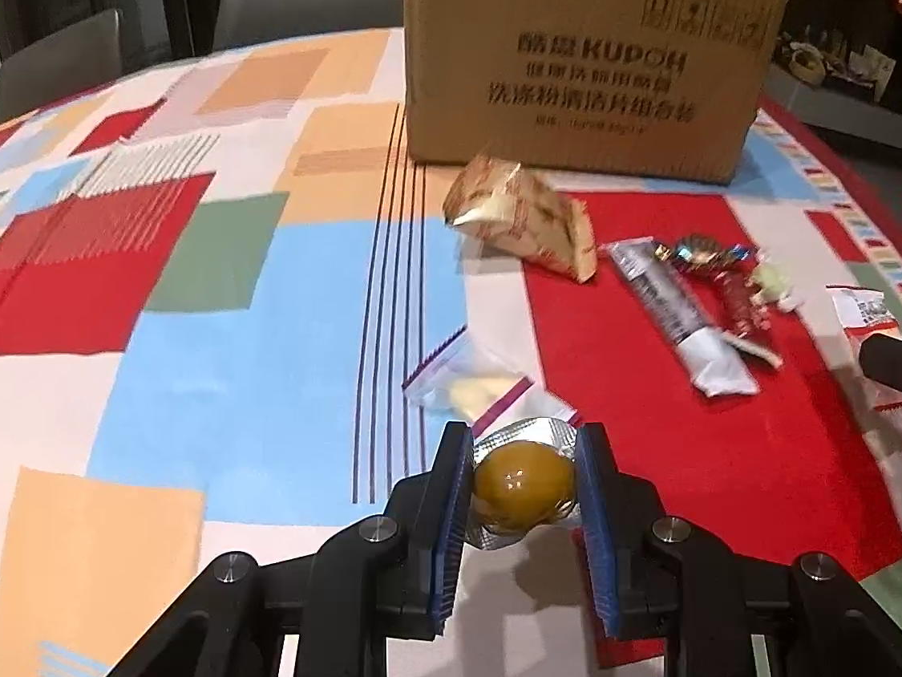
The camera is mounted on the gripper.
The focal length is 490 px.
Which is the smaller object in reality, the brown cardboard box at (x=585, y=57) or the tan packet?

tan packet

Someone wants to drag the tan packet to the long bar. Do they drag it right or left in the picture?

right

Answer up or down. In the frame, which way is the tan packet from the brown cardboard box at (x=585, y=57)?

down

